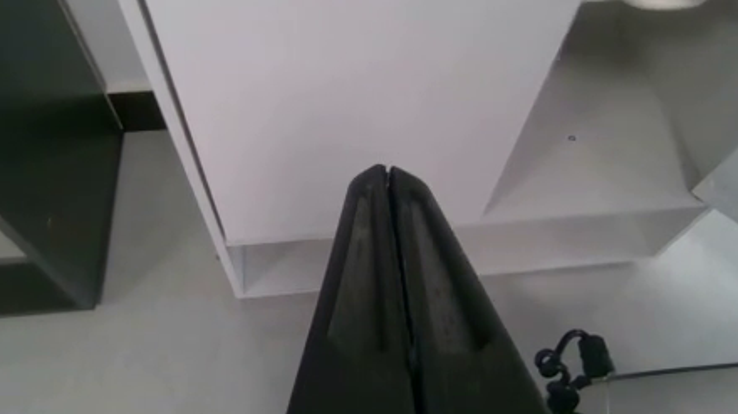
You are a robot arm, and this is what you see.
what is distance of the surface at <703, 277> to the camera
(a) 59 centimetres
(b) 84 centimetres
-> a
distance camera the surface at <12, 148>
(a) 68 centimetres
(b) 39 centimetres
-> b
Checking: how far is the surface at <237, 59> from the surface at <314, 252>?
(a) 16 centimetres
(b) 30 centimetres
-> b
